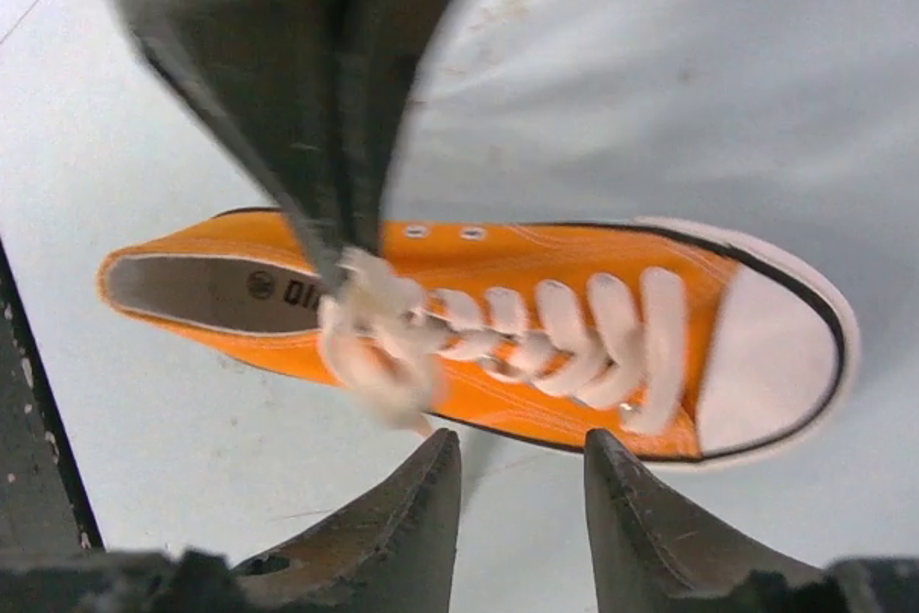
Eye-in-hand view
If this photo were rotated 90 degrees counterclockwise, would the shoe end up nearer the top or bottom?
[A] bottom
[B] top
=> [B] top
For a grab at the centre of this view, which way would the grab be too far relative to the shoe, left or right?
[A] left
[B] right
=> [A] left
